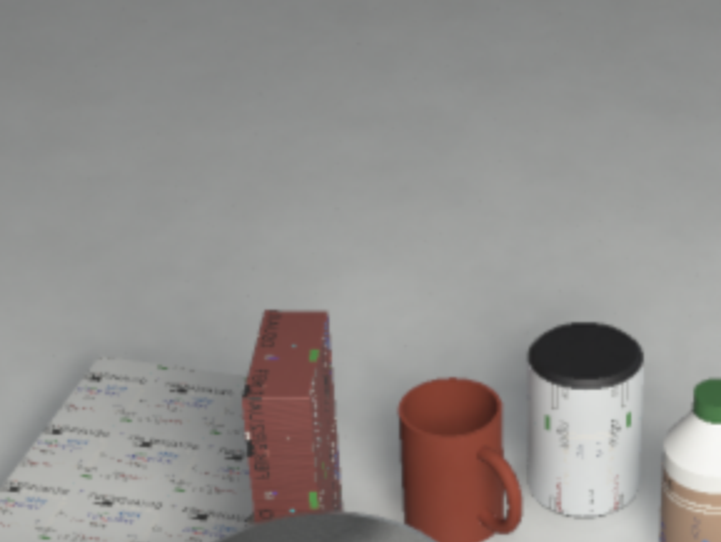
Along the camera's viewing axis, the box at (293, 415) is 4 ft out.
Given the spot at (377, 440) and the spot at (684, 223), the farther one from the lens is the spot at (684, 223).
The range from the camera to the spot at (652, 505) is 4 ft.
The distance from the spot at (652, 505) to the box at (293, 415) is 1 ft.
